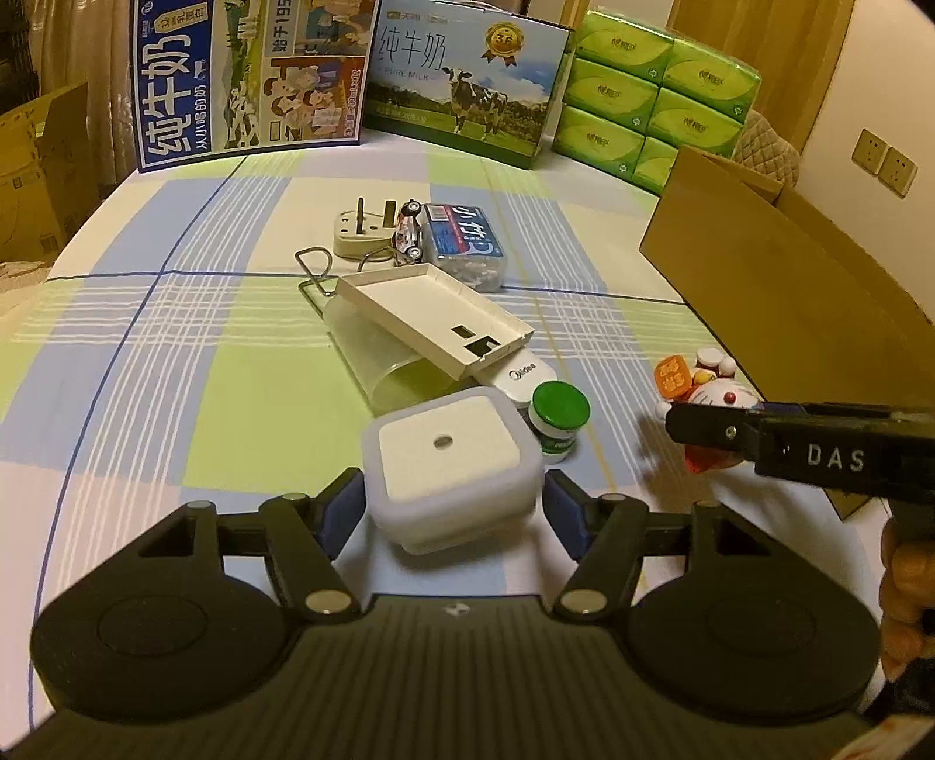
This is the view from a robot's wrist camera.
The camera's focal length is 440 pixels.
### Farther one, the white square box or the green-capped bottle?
green-capped bottle

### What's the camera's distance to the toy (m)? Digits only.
0.176

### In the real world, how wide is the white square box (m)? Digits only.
0.059

